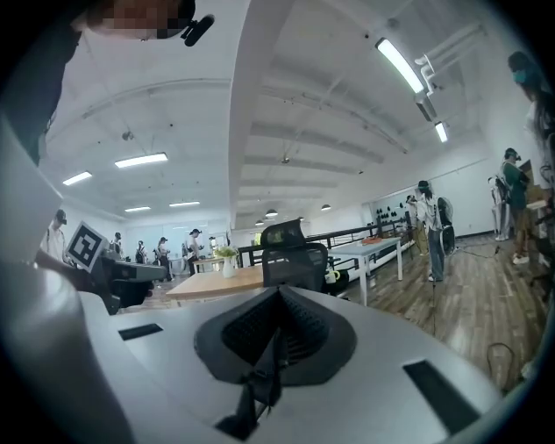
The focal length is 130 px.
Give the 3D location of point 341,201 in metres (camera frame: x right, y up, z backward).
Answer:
(3.350, 1.080, -6.493)

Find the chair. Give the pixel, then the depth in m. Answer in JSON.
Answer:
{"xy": [294, 254], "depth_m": 0.843}

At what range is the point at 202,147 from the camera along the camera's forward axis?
2988 millimetres

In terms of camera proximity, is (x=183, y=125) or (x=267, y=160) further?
(x=267, y=160)

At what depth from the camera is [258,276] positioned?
3.680 feet

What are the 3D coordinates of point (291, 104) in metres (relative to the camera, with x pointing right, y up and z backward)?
(0.281, 2.395, -2.180)

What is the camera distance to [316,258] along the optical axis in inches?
29.50

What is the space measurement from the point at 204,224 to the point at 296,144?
4843 millimetres

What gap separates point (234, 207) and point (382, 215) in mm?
6199

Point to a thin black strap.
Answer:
[263, 375]

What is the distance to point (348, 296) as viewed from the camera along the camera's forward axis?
184.8 cm

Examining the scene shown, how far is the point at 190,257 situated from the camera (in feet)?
10.013

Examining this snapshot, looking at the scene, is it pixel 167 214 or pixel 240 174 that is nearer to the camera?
pixel 240 174

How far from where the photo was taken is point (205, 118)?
2136 mm

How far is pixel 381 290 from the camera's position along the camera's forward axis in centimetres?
165.1

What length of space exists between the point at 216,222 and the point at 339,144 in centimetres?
568.6

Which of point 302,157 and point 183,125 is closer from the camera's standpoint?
point 183,125

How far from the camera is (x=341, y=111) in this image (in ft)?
6.840

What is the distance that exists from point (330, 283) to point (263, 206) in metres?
5.265
